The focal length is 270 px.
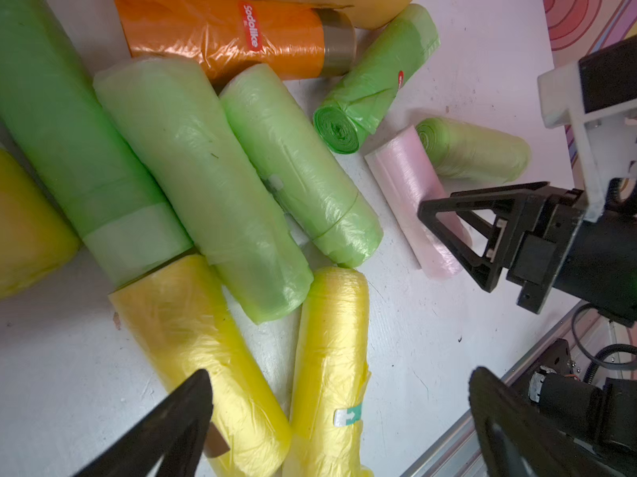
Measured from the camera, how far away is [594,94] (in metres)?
0.142

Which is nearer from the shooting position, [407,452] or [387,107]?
[387,107]

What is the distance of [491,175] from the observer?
28.6cm

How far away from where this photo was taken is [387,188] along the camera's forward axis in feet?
0.758

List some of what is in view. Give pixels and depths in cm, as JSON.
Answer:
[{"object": "pink roll", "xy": [405, 181], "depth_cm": 21.6}, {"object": "orange roll", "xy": [235, 37], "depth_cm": 16.2}]

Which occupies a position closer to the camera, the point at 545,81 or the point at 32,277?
the point at 32,277

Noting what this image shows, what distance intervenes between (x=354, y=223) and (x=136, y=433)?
14.3 centimetres

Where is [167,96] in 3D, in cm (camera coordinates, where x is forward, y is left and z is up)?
(13.5, 7.3, 6.5)

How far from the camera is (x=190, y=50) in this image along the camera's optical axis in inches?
6.03

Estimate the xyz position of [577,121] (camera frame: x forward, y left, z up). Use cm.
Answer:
(15.0, -15.8, 6.7)

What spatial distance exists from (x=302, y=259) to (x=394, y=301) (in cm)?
12.6

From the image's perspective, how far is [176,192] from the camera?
0.146 metres

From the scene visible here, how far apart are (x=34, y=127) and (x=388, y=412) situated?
0.986 ft

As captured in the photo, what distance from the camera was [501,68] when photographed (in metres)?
0.356

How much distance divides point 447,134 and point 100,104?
0.246 metres

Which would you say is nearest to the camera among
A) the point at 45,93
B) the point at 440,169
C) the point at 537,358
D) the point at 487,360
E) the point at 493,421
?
the point at 493,421

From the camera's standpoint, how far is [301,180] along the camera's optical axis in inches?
6.81

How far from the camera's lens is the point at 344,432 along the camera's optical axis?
0.173 m
